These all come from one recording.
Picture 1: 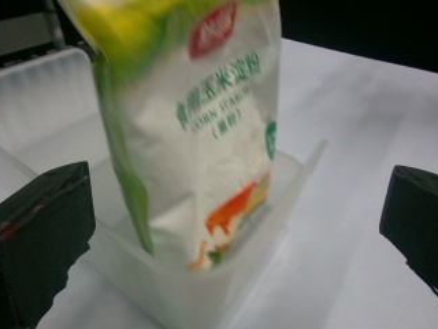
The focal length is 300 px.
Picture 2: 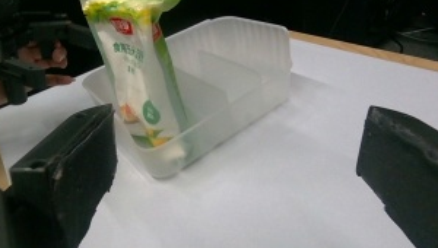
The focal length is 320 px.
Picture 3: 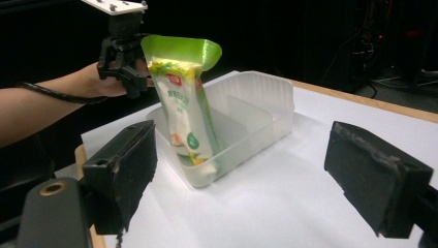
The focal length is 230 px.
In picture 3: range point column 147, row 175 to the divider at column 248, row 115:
344 mm.
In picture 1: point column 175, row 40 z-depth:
101 mm.
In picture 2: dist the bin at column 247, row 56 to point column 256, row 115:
112 mm.
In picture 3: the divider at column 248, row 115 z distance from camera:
419 mm.
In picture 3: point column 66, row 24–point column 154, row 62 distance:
976 mm.
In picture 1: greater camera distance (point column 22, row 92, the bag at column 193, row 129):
Point column 22, row 92.
